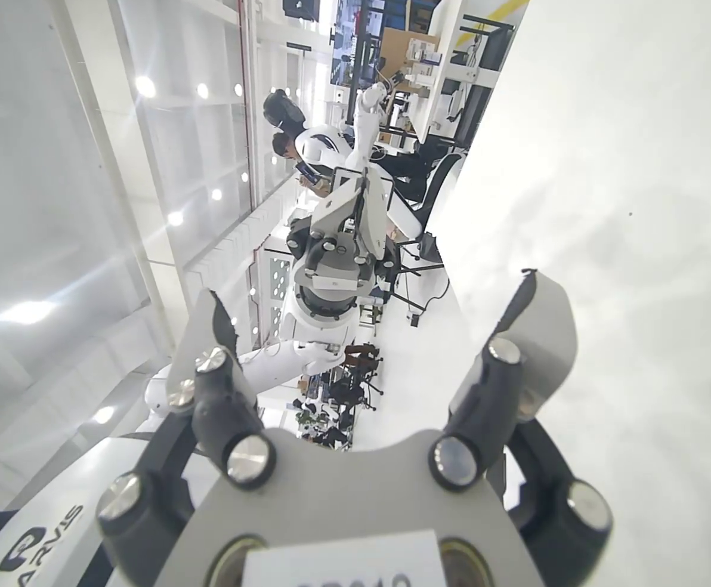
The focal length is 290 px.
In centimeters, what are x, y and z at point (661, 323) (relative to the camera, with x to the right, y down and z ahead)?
(16.7, 1.6, 14.2)

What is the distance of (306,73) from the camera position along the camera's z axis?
4.815 metres

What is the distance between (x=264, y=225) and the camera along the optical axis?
589.1 centimetres

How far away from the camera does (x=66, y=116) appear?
8.524 feet

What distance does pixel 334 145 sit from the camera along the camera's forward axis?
4.933ft

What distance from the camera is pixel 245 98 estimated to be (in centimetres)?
471.4

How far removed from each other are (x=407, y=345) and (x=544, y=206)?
3.357 metres

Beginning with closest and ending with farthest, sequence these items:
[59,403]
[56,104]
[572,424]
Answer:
[572,424]
[56,104]
[59,403]

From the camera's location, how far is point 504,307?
28.5 centimetres

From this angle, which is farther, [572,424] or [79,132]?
[79,132]

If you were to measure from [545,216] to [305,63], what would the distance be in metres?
6.259

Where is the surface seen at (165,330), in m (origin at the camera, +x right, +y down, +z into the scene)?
(-3.314, 0.642, 4.792)

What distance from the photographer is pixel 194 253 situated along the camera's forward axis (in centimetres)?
485.4

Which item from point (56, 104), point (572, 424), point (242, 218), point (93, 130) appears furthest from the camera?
point (242, 218)

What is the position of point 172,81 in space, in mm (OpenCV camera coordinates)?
(-2425, -2828, 3417)

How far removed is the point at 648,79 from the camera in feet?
0.531

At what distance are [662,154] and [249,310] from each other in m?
6.847

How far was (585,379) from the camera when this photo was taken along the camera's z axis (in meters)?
0.182

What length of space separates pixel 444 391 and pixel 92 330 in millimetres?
4349

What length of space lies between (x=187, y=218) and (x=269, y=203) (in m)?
1.781

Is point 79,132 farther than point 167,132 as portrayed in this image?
No

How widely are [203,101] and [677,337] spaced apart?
5.474 metres

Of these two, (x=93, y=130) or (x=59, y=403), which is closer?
(x=93, y=130)
